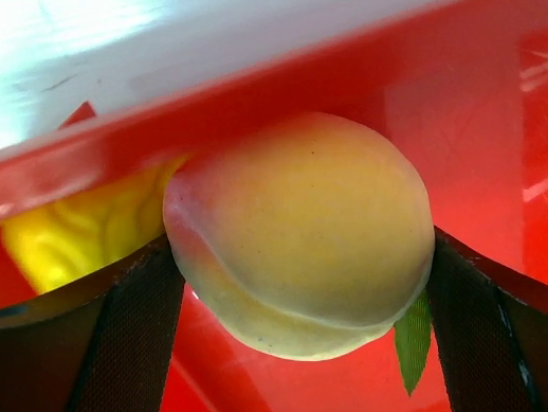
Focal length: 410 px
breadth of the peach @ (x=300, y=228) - 73 mm
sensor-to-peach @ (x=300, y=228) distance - 104 mm
